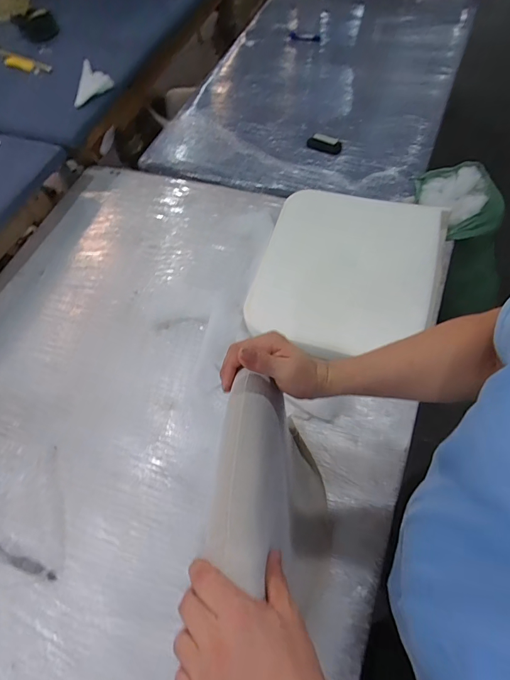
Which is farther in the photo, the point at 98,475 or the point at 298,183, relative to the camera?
the point at 298,183

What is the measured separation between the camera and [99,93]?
4.101ft

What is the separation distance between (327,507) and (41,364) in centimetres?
76.2

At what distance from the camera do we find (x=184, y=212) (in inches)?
45.21

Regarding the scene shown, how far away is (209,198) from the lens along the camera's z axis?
1175 millimetres

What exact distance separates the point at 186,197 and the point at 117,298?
38.8 centimetres

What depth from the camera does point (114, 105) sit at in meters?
1.33

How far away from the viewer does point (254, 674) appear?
0.978 ft

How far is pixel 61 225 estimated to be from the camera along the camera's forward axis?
1195 millimetres

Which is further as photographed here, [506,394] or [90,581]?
[90,581]

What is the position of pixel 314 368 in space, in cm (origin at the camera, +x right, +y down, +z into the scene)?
(7.1, 3.4, 45.9)

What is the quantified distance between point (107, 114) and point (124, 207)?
1.388 ft

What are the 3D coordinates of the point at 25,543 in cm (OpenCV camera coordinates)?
(-45.1, 39.9, 75.2)

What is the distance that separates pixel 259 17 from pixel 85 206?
1.28m

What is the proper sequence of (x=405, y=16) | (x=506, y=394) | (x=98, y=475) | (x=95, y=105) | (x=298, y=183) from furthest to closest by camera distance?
(x=405, y=16), (x=95, y=105), (x=298, y=183), (x=98, y=475), (x=506, y=394)

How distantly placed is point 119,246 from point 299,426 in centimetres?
75.2

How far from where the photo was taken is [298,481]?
29.64 inches

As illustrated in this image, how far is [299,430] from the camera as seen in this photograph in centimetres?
80.9

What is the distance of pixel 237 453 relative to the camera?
1.400 feet

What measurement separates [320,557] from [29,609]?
544 millimetres

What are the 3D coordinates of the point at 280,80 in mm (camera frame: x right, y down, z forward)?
(96, -977, 1440)

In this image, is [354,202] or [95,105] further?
[95,105]

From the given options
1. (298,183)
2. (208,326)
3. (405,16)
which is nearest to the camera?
(208,326)
